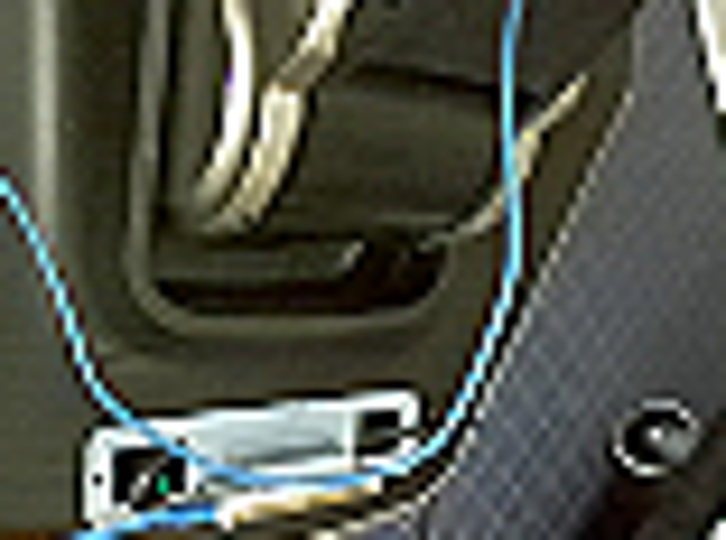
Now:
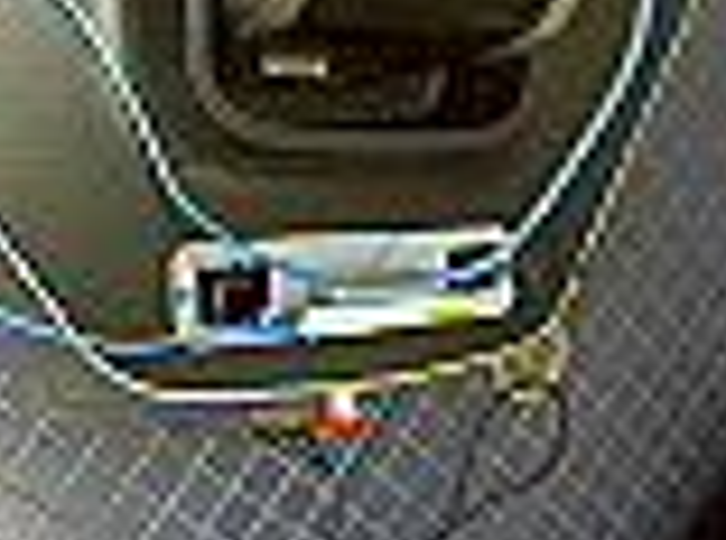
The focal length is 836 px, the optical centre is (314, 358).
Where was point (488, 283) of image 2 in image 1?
[393, 445]
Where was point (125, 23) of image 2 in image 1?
[62, 212]
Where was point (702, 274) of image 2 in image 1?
[565, 364]
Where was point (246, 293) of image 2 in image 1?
[161, 473]
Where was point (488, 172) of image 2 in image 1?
[403, 342]
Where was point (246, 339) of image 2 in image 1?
[160, 526]
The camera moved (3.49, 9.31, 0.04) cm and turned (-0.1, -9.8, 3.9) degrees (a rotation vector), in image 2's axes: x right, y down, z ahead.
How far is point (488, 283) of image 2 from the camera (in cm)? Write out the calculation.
In image 1: (393, 445)
Lens distortion: small
Corrected for the turn = (393, 445) rotated by (0.1, 9.8, -3.9) degrees = (547, 436)
Disparity in y = 436 − 283 = 153 px
Pixels from centre = 436 − 358 = 78 px
Depth = (focal length × move down − pixels from centre × move ahead) / disparity = (836 × 9.31 − 78 × 0.04) / 153 = (7783.16 − 3.12) / 153 = 7780.04 / 153 = 50.8 cm
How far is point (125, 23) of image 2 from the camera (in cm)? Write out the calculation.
In image 1: (62, 212)
Lens distortion: small
Corrected for the turn = (62, 212) rotated by (0.1, 9.8, -3.9) degrees = (203, 228)
Disparity in y = 228 − 23 = 205 px
Pixels from centre = 228 − 358 = -130 px
Depth = (focal length × move down − pixels from centre × move ahead) / disparity = (836 × 9.31 − (-130) × 0.04) / 205 = (7783.16 − (-5.2)) / 205 = 7788.36 / 205 = 38.0 cm
